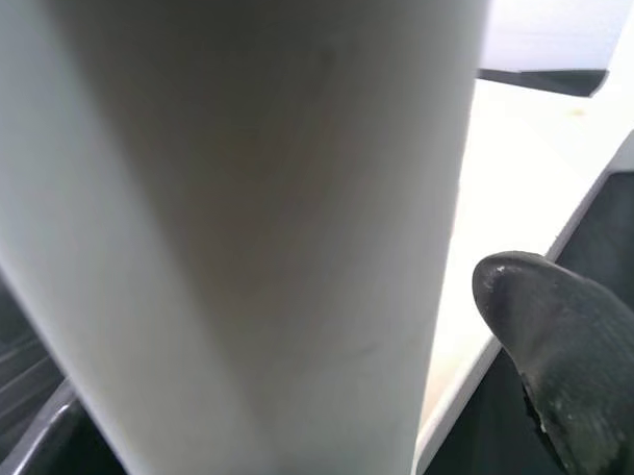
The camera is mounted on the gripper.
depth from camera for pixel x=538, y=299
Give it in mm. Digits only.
68
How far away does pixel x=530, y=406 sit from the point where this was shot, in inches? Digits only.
3.3
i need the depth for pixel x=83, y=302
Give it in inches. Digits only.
1.7
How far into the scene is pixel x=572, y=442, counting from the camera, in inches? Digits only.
2.3
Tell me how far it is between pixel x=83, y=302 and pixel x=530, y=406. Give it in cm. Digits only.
8.2
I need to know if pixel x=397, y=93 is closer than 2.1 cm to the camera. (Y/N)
N.
